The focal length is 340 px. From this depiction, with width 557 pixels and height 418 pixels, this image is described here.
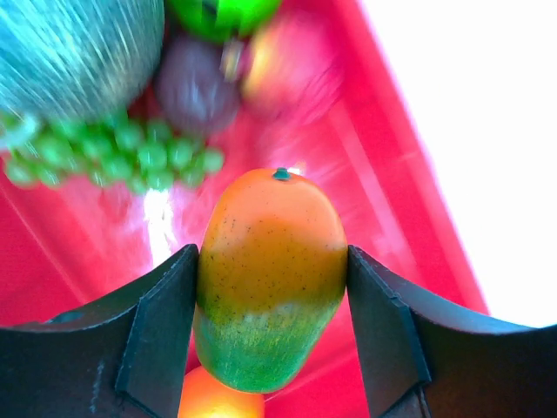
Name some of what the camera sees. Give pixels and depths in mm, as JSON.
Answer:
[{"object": "orange-green mango", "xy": [270, 261], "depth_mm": 119}, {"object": "netted melon", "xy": [70, 43], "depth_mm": 137}, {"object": "purple fruit", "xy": [196, 88], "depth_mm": 203}, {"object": "red fruit", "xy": [288, 74], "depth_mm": 196}]

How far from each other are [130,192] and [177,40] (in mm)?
119

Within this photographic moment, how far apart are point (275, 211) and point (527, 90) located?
286 millimetres

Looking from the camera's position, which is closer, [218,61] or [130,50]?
[130,50]

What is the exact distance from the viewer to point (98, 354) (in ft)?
0.213

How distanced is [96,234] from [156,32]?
16.2 cm

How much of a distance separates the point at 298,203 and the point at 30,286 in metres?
0.216

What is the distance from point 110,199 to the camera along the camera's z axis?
25.9 cm

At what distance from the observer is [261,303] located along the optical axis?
0.119 meters

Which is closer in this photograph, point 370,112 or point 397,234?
point 370,112

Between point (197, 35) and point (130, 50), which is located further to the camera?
point (197, 35)

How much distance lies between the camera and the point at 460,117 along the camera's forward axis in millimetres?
283

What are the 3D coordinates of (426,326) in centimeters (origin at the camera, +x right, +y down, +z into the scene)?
(3.2, 2.5, 7.3)

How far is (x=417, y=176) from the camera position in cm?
21.4

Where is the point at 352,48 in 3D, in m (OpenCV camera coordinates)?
(0.044, -0.098, 0.202)

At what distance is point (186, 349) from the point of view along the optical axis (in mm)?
129

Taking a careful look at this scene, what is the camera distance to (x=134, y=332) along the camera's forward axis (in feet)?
0.266

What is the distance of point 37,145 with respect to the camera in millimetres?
202
